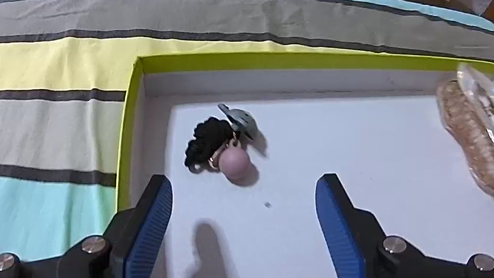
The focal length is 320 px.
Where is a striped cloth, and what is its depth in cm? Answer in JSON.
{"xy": [9, 164], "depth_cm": 14.6}
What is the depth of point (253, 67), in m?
0.176
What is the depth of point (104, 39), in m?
0.205
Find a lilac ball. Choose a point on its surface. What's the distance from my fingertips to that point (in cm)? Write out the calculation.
Where the fingertips would meet: at (241, 182), depth ≈ 13.1 cm
Lilac ball: at (234, 162), depth ≈ 15.2 cm
Forward = object depth - fingertip depth = 15.2 - 13.1 = 2.1 cm
Right of the fingertips ≈ -0.4 cm
Down from the fingertips ≈ -0.4 cm
Total distance = √(forward² + right² + down²) = √(2.1² + (-0.4)² + (-0.4)²) = 2.2 cm
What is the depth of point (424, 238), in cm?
15.0
